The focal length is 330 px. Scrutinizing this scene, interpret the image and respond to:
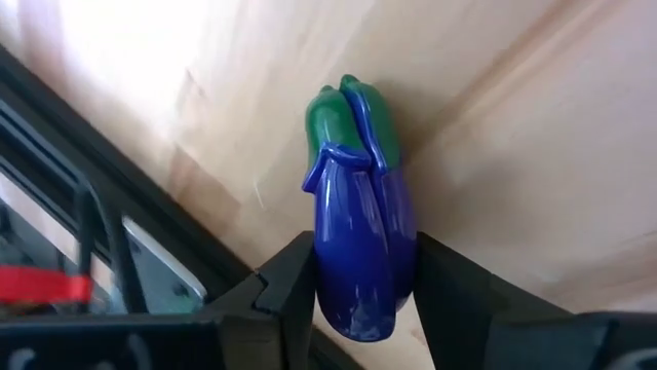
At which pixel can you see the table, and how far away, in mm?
(493, 134), 84 mm

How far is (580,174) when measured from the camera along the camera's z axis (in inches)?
3.16

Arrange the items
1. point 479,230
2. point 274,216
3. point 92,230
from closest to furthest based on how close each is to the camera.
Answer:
1. point 479,230
2. point 274,216
3. point 92,230

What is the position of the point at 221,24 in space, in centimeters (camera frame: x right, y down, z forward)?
(-3.3, -5.0, 10.0)

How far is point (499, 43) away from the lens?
74 mm

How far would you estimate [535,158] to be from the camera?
0.272 feet

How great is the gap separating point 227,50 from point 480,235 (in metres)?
0.10

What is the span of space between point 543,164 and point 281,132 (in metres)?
0.08

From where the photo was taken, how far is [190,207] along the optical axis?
15.5 centimetres

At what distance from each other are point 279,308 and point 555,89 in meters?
0.07

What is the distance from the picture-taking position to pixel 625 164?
0.247 feet

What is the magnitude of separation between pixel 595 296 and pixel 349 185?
0.08m

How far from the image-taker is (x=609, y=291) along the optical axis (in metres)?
0.09

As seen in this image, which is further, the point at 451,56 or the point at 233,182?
the point at 233,182

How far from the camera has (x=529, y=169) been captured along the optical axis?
85mm

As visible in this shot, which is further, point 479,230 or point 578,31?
point 479,230

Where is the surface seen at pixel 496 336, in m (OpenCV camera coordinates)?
(0.029, 0.026, 0.058)

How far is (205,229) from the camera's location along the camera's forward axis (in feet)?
0.52
